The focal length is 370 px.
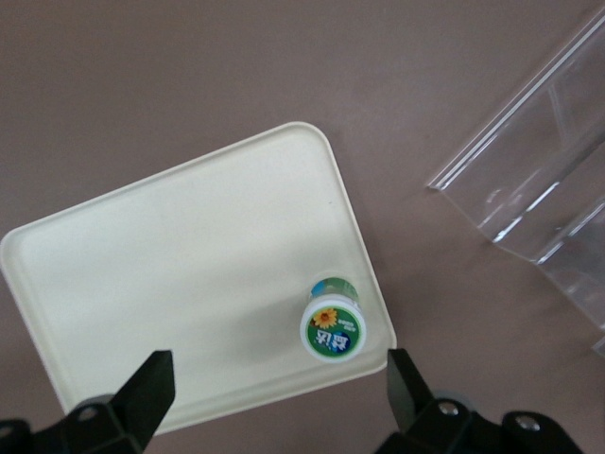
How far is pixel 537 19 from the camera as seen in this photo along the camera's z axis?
1.083 feet

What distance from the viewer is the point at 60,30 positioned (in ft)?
1.22

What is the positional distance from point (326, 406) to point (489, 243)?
240mm

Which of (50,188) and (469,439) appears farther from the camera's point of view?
(50,188)

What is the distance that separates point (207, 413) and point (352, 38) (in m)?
0.42

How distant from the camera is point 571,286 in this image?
1.160ft

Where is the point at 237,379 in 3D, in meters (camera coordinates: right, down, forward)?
(-0.075, 0.166, 0.396)

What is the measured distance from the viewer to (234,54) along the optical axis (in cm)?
35.8

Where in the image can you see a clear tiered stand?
(539,181)

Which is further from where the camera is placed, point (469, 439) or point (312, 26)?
point (312, 26)

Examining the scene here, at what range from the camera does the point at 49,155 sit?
388 mm

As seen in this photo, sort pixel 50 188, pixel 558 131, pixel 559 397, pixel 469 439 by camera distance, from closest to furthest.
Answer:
1. pixel 469 439
2. pixel 558 131
3. pixel 559 397
4. pixel 50 188

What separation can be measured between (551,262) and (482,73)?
0.638 feet

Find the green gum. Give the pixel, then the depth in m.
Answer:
(333, 327), 0.299 m

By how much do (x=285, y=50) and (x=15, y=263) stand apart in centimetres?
37.6

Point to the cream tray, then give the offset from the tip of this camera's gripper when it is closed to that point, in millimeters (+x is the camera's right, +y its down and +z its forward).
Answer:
(190,274), offset (-114, -3, 231)

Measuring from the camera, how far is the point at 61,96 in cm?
37.9

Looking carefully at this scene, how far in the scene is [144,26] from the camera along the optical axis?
0.36m

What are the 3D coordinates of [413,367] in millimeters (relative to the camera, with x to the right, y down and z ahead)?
(35, 46, 120)

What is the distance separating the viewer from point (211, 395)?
0.40 meters
